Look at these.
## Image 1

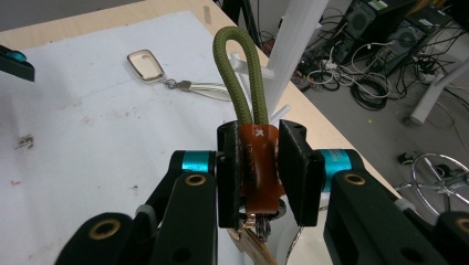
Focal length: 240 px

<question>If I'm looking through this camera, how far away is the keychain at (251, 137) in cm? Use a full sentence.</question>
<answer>Relative to the camera, the keychain at (251, 137) sits at a depth of 10.3 cm.</answer>
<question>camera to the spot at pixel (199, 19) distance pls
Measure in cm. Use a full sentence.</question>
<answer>The estimated depth of the spot at pixel (199, 19) from the camera is 52.1 cm.</answer>
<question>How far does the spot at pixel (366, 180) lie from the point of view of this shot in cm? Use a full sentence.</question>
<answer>Measured from the camera, the spot at pixel (366, 180) is 6.8 cm away.</answer>
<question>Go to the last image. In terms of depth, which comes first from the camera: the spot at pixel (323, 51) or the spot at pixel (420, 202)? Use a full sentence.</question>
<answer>Between the spot at pixel (323, 51) and the spot at pixel (420, 202), the one that comes first in depth is the spot at pixel (420, 202).</answer>
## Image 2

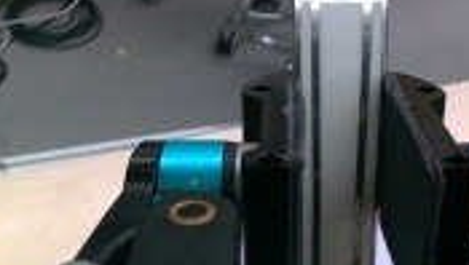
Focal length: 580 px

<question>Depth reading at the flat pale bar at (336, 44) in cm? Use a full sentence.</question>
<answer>The camera is separated from the flat pale bar at (336, 44) by 9.0 cm.</answer>
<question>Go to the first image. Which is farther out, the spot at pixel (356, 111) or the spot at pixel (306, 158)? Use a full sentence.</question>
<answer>Ranking the spot at pixel (356, 111) and the spot at pixel (306, 158) by depth, the farther comes out as the spot at pixel (356, 111).</answer>
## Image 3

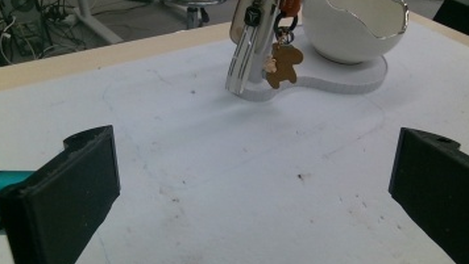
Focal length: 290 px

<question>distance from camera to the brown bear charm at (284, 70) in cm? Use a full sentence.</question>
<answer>From the look of it, the brown bear charm at (284, 70) is 30.9 cm from the camera.</answer>
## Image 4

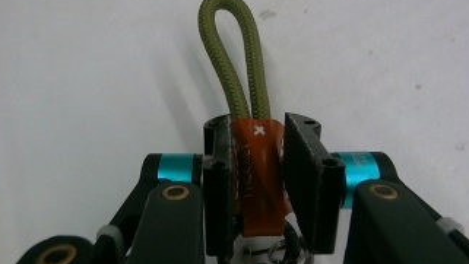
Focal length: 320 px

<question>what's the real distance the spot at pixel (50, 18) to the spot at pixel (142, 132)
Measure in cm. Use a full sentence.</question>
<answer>Measured point to point, the spot at pixel (50, 18) and the spot at pixel (142, 132) are 9.9 cm apart.</answer>
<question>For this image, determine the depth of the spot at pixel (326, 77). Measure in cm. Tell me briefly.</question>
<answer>The depth of the spot at pixel (326, 77) is 15.2 cm.</answer>
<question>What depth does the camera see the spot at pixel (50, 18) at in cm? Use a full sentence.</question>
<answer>From the look of it, the spot at pixel (50, 18) is 17.9 cm from the camera.</answer>
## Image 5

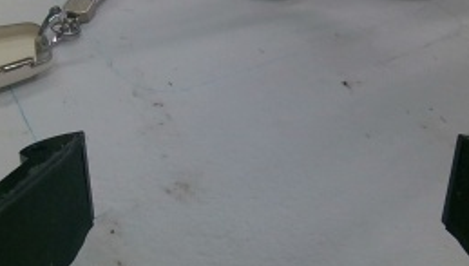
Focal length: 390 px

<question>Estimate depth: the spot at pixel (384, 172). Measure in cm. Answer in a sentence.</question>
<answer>The distance from the camera to the spot at pixel (384, 172) comes out to 19.3 cm.</answer>
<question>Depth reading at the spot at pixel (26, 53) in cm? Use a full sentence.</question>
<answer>Measured from the camera, the spot at pixel (26, 53) is 20.3 cm away.</answer>
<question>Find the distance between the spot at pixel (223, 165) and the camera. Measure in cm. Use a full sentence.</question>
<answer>From where the picture was taken, the spot at pixel (223, 165) is about 18.2 cm away.</answer>
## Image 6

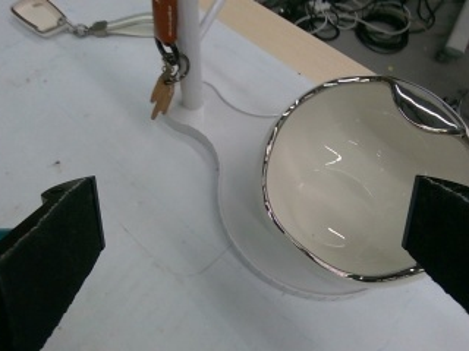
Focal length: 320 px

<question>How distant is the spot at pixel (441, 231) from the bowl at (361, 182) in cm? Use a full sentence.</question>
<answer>A straight line from the bowl at (361, 182) to the spot at pixel (441, 231) would be 18.6 cm long.</answer>
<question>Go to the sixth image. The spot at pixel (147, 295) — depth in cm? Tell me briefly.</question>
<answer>The spot at pixel (147, 295) sits 23.7 cm from the camera.</answer>
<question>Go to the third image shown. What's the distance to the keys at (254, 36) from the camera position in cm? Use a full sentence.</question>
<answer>The camera is separated from the keys at (254, 36) by 27.8 cm.</answer>
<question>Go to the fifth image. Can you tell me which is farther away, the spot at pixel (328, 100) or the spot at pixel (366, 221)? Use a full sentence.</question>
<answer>Given the spot at pixel (328, 100) and the spot at pixel (366, 221), the farther one from the lens is the spot at pixel (328, 100).</answer>
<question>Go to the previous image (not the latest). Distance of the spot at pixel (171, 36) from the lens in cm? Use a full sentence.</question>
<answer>The spot at pixel (171, 36) lies at roughly 25.2 cm from the camera.</answer>
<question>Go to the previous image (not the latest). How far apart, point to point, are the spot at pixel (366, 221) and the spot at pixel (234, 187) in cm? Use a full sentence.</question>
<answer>A string stretched from the spot at pixel (366, 221) to the spot at pixel (234, 187) would measure 5.9 cm.</answer>
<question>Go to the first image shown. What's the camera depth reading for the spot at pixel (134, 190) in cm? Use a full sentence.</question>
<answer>From the look of it, the spot at pixel (134, 190) is 30.0 cm from the camera.</answer>
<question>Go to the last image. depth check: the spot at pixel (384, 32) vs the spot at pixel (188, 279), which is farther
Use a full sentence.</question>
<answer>Out of the spot at pixel (384, 32) and the spot at pixel (188, 279), the one further from the camera is the spot at pixel (384, 32).</answer>
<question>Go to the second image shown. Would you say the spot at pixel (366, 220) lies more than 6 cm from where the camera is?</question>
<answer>yes</answer>
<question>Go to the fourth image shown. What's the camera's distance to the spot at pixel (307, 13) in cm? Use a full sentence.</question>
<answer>The camera sees the spot at pixel (307, 13) at a depth of 17.0 cm.</answer>
